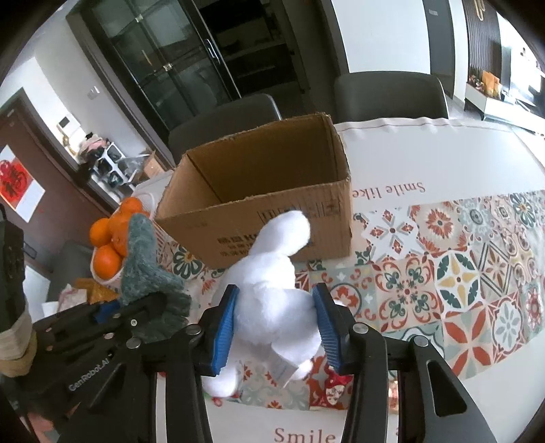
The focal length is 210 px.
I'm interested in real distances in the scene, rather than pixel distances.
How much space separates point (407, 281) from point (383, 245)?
0.067 meters

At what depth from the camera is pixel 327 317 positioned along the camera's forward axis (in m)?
0.085

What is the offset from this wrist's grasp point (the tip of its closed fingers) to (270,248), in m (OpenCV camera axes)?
(-0.005, -0.027, 0.018)

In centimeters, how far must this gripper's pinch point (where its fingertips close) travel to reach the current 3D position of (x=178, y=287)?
7.9

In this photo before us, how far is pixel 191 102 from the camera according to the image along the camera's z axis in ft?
4.038

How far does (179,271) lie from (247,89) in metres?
3.161

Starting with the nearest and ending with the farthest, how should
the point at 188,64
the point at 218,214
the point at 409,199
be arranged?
the point at 218,214
the point at 409,199
the point at 188,64

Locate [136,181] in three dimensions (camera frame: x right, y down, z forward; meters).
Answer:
(-1.140, -0.438, 1.401)

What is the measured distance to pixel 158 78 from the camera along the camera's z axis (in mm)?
1015

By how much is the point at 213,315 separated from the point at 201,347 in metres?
0.020

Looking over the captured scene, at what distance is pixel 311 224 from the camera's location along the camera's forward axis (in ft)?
0.731

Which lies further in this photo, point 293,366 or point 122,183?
point 122,183

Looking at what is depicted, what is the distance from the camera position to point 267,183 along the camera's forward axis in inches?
14.43

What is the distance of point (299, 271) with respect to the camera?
308 millimetres

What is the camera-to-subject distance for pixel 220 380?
0.345 ft

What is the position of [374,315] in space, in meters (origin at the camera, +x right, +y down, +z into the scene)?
(0.130, 0.106, 0.240)

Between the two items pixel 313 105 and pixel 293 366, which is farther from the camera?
pixel 313 105

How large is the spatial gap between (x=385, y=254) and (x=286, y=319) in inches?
9.45

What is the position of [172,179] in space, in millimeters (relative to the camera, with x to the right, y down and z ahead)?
(-152, -81, 274)

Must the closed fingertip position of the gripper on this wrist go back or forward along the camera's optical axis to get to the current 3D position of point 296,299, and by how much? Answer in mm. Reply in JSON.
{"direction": "back", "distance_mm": 26}

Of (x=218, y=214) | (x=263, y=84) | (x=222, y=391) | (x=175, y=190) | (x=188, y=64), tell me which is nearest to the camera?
(x=222, y=391)

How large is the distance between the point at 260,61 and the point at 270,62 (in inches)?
5.55

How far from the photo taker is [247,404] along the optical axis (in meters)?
0.220

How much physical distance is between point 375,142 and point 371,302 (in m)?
0.355

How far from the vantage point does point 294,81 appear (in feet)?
8.393

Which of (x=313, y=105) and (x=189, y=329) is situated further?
(x=313, y=105)

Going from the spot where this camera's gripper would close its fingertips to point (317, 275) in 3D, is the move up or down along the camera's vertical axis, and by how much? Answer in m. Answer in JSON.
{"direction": "down", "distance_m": 0.023}
